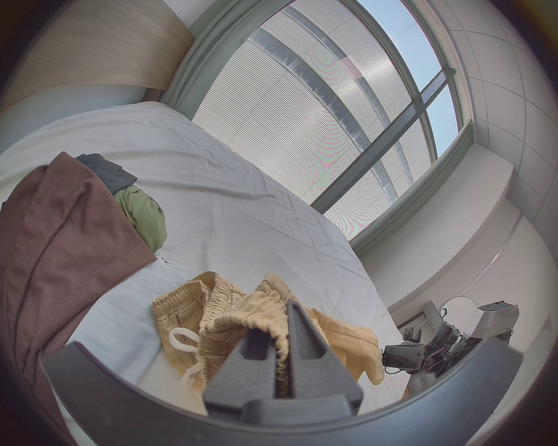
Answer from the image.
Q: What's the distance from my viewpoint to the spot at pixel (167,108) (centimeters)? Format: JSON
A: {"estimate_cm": 63.7}
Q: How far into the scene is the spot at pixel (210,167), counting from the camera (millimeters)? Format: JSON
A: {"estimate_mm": 539}
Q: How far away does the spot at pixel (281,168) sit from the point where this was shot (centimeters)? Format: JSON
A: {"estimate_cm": 124.0}
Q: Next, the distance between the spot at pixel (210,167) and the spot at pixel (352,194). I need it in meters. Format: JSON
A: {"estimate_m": 1.353}
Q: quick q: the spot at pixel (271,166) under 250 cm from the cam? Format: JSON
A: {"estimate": true}
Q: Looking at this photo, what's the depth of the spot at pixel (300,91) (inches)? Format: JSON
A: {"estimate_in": 34.4}
